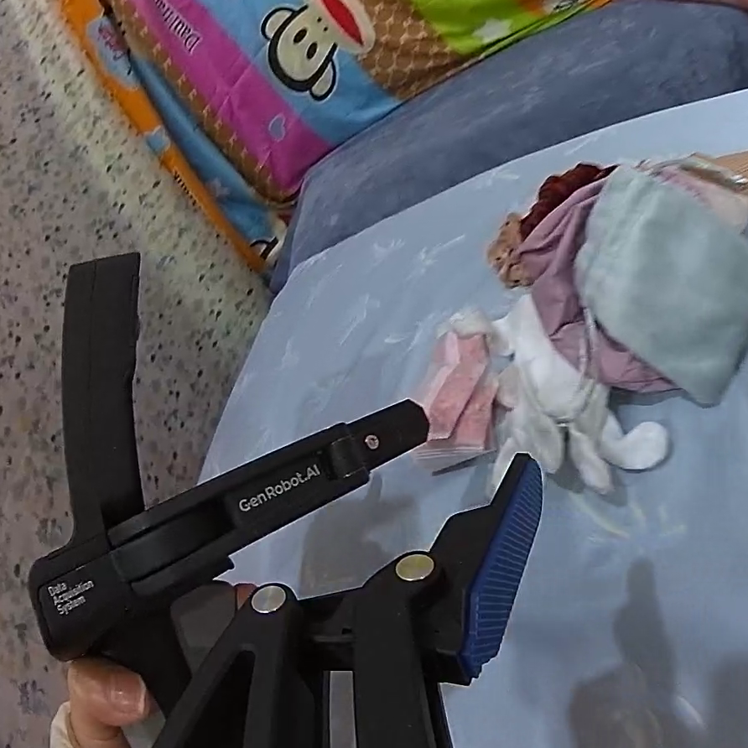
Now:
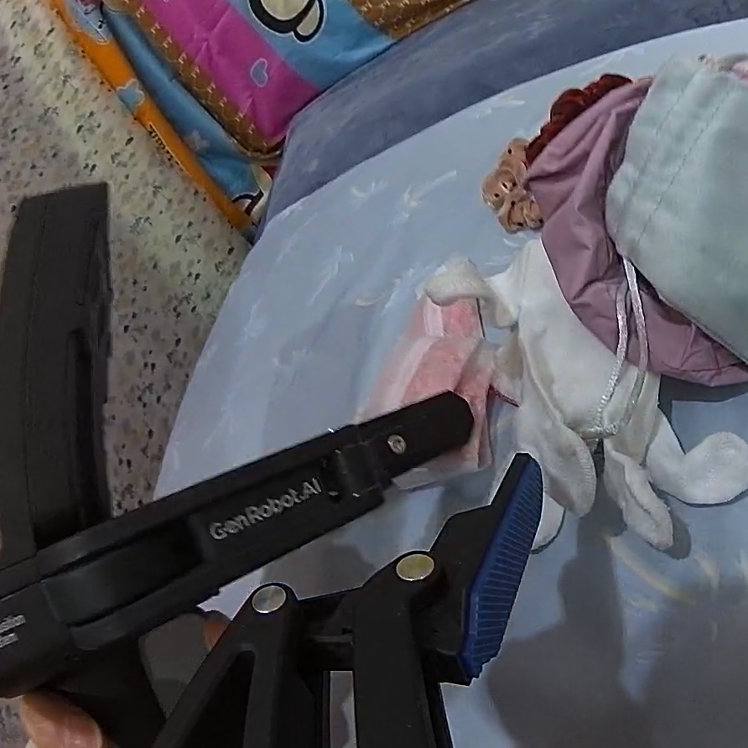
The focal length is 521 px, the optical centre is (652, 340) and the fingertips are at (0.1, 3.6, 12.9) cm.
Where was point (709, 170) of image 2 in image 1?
[640, 247]
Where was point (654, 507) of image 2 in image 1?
[601, 467]
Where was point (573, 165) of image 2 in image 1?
[551, 243]
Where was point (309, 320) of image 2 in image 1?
[343, 354]
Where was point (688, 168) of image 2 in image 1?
[626, 246]
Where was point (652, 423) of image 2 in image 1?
[602, 416]
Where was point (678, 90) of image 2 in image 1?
[621, 191]
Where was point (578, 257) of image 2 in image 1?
[555, 307]
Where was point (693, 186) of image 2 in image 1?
[629, 258]
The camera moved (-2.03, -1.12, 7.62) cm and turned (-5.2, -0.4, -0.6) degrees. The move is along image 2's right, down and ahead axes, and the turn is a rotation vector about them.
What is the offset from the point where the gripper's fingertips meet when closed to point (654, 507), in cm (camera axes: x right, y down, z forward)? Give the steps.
Same point in image 1: (601, 467)
Lens distortion: small
With the camera's turn undone = (601, 467) rotated by (5.2, 0.4, 0.6) degrees = (604, 417)
Shift in y = 417 - 507 = -90 px
Pixels from centre = 417 - 340 = 77 px
Depth = (focal length * move down - pixels from centre * move ahead) / shift = (521 * (-1.12) - 77 * 7.62) / (-90) = (-583.52 - 586.74) / (-90) = -1170.26 / (-90) = 13.0 cm
Right of the camera = (x - centre x) * depth / focal length = (654 - 652) * 13.0 / 521 = 0.0 cm
Down from the camera = (y - centre y) * depth / focal length = (507 - 340) * 13.0 / 521 = 4.2 cm
Offset = (right, down, depth) - fingertips = (0.0, 4.2, 13.0) - (0.1, 3.6, 12.9) = (-0.1, 0.6, 0.1) cm
Would closing now pinch that exact spot? yes
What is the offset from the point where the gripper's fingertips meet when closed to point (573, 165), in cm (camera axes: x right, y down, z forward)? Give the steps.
Same point in image 1: (551, 243)
Lens distortion: too large to triangulate
Depth by eye ≈ 16.6 cm
Right of the camera ≈ -2.7 cm
Down from the camera ≈ -5.9 cm
Offset = (right, down, depth) - fingertips = (-2.7, -5.9, 16.6) - (0.1, 3.6, 12.9) = (-2.8, -9.5, 3.7) cm
Would closing now pinch that exact spot? no
